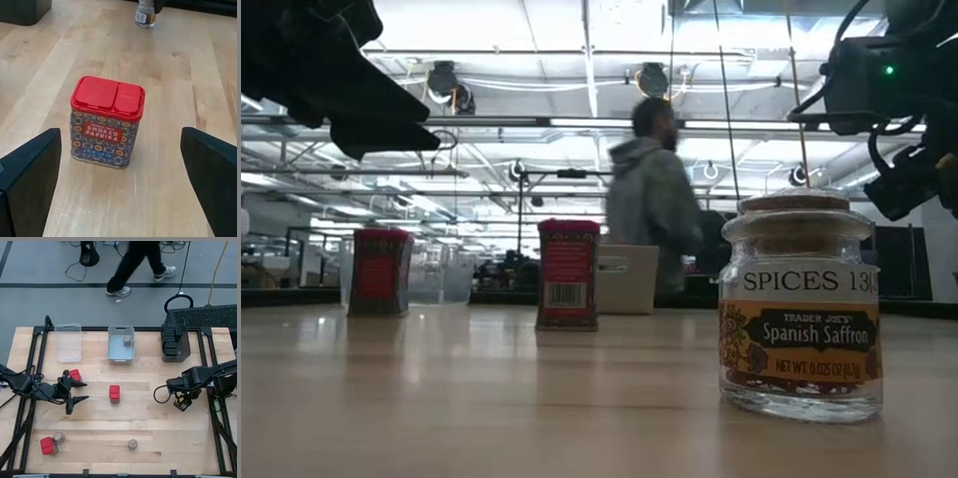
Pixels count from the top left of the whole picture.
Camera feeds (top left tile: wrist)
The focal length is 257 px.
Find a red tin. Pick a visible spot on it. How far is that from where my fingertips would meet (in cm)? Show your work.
Where the fingertips would meet: pixel (118, 142), depth ≈ 11.0 cm
Red tin: pixel (107, 120), depth ≈ 22.9 cm
Forward = object depth - fingertip depth = 22.9 - 11.0 = 11.9 cm
Right of the fingertips ≈ 0.1 cm
Down from the fingertips ≈ 0.2 cm
Straight-line distance = √(forward² + right² + down²) = √(11.9² + 0.1² + 0.2²) = 11.9 cm
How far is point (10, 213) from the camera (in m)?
0.061
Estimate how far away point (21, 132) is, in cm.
29.8
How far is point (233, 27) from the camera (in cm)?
55.9
